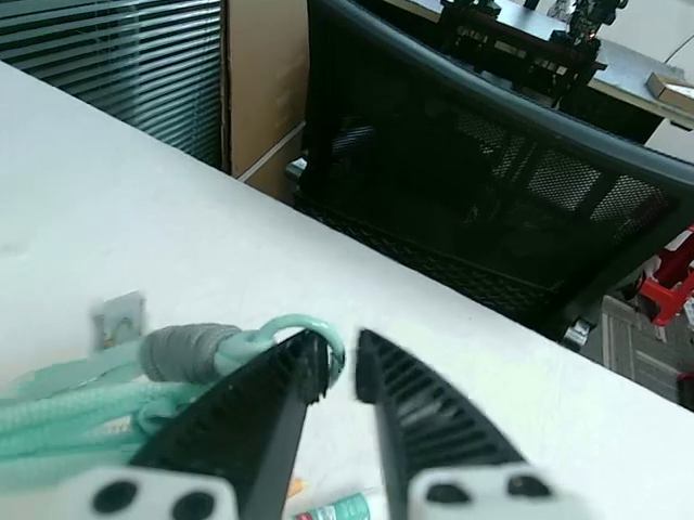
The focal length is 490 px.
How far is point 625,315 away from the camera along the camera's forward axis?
192.1 centimetres

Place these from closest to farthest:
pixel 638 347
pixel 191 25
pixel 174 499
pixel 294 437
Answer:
pixel 174 499 < pixel 294 437 < pixel 191 25 < pixel 638 347

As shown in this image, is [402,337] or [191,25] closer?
[402,337]

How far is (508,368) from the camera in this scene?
451 mm

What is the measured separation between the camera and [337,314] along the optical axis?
1.454 ft

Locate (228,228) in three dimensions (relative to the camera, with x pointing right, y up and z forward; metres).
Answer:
(-0.131, 0.033, 0.489)

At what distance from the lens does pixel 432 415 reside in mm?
98

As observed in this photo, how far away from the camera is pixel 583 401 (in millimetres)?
447

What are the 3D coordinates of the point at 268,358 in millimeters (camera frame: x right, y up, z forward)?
(-22, -24, 120)

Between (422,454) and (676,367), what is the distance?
78.80 inches

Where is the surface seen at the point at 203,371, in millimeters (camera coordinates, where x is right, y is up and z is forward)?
(-44, -31, 138)

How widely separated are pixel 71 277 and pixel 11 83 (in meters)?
0.335

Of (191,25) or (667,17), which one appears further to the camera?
(667,17)

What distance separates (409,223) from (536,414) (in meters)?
0.316

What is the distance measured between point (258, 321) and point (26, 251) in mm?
199

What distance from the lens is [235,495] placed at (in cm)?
7.9

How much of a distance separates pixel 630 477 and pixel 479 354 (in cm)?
15.1

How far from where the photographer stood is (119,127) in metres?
0.567

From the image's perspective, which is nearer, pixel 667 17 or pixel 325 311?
pixel 325 311

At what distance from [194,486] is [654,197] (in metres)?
0.561

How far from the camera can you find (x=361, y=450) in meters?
0.356

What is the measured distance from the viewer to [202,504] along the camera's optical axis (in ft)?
0.244

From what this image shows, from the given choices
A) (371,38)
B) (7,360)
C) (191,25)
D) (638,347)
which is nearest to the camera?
(7,360)
